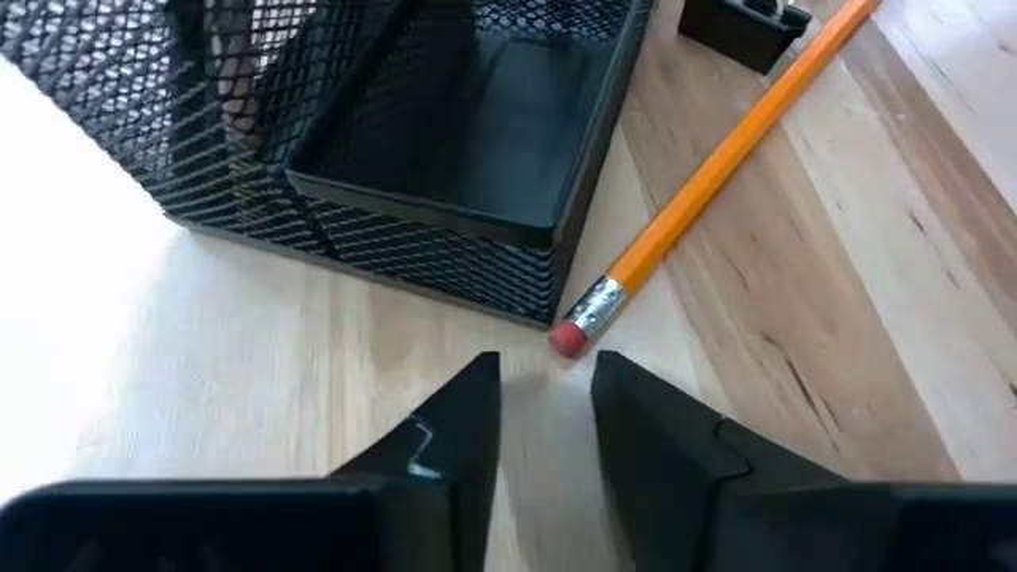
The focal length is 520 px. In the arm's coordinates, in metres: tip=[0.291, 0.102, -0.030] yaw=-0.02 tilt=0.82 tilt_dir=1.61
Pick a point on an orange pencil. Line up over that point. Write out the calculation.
Orange pencil: at (620, 283)
Spot straight below the gripper: (559, 380)
Gap right in the picture ≈ 0.013 m
Gap up in the picture ≈ 0.015 m
Picture right, in the arm's axes = (cos(yaw), sin(yaw)) = (cos(-0.02), sin(-0.02)) = (1.000, -0.020)
Picture up, in the arm's axes = (-sin(yaw), cos(yaw)) = (0.020, 1.000)
Move = gap right · picture right + gap up · picture up = 0.013 · (1.000, -0.020) + 0.015 · (0.020, 1.000) = (0.013, 0.015) m
Target = tip + move = (0.291, 0.102) + (0.013, 0.015) = (0.304, 0.117) m
Length of the move = √(0.013² + 0.015²) = 0.01985 m
Lined up before the move (within 0.02 m)? 0.01985 < 0.02, so yes
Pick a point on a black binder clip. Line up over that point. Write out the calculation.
Black binder clip: at (750, 29)
Spot straight below the gripper: (559, 380)
Gap right in the picture ≈ 0.051 m
Gap up in the picture ≈ 0.085 m
Picture right, in the arm's axes = (cos(yaw), sin(yaw)) = (cos(-0.02), sin(-0.02)) = (1.000, -0.020)
Picture up, in the arm's axes = (-sin(yaw), cos(yaw)) = (0.020, 1.000)
Move = gap right · picture right + gap up · picture up = 0.051 · (1.000, -0.020) + 0.085 · (0.020, 1.000) = (0.053, 0.084) m
Target = tip + move = (0.291, 0.102) + (0.053, 0.084) = (0.344, 0.186) m
Length of the move = √(0.053² + 0.084²) = 0.099 m
Lined up before the move (within 0.02 m)? 0.099 ≥ 0.02, so no
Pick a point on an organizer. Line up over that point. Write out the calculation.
Organizer: at (398, 167)
Spot straight below the gripper: (559, 380)
Gap right in the picture ≈ -0.037 m
Gap up in the picture ≈ 0.050 m
Picture right, in the arm's axes = (cos(yaw), sin(yaw)) = (cos(-0.02), sin(-0.02)) = (1.000, -0.020)
Picture up, in the arm's axes = (-sin(yaw), cos(yaw)) = (0.020, 1.000)
Move = gap right · picture right + gap up · picture up = -0.037 · (1.000, -0.020) + 0.050 · (0.020, 1.000) = (-0.036, 0.051) m
Target = tip + move = (0.291, 0.102) + (-0.036, 0.051) = (0.255, 0.153) m
Length of the move = √((-0.036)² + 0.051²) = 0.062 m
Lined up before the move (within 0.02 m)? 0.062 ≥ 0.02, so no
